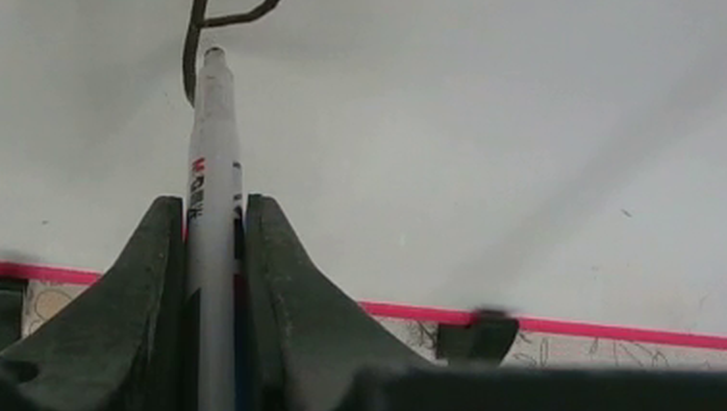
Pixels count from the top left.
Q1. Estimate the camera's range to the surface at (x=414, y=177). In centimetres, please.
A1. 24.1

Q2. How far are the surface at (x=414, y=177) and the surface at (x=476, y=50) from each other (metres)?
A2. 0.047

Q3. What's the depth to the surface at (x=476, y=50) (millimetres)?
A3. 206

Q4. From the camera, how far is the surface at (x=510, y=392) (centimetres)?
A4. 3.6

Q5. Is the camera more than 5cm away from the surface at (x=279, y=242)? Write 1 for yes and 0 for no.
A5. 1

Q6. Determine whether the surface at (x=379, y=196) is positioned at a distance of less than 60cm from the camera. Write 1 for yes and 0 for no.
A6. 1

